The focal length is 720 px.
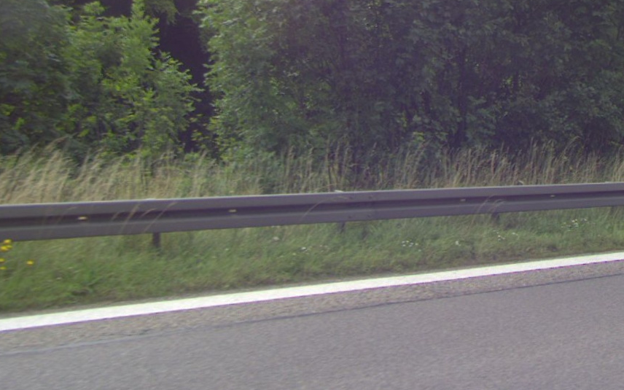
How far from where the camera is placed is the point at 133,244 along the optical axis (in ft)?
23.2

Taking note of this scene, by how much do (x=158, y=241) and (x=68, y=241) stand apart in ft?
2.73

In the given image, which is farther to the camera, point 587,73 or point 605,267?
point 587,73

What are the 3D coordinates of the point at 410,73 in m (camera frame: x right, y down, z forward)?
(1.42, -1.69, 10.24)

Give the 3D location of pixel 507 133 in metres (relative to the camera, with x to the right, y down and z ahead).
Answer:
(3.24, -0.97, 11.60)

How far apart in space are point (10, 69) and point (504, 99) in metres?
8.16

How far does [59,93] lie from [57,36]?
105 centimetres

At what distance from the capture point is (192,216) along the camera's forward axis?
22.8 ft

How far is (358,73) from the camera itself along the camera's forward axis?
10027 millimetres

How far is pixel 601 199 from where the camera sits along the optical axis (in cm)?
882

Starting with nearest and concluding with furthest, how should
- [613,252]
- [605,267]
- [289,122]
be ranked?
[605,267], [613,252], [289,122]

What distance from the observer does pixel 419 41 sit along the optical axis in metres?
9.91

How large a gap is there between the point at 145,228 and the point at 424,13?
5143 mm

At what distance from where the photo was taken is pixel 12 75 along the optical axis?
41.8 ft

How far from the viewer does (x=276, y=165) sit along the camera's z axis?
9.36 metres

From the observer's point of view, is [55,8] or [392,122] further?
[55,8]

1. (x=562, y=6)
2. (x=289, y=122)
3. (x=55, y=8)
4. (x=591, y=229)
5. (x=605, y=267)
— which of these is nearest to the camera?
(x=605, y=267)

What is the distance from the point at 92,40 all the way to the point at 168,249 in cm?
1045

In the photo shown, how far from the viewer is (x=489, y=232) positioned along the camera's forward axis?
7992 mm

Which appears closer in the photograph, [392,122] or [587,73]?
[392,122]

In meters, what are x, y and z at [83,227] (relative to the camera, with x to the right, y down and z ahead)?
(-1.94, 0.26, 6.58)

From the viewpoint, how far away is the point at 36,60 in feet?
42.3

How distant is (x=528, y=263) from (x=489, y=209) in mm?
1412
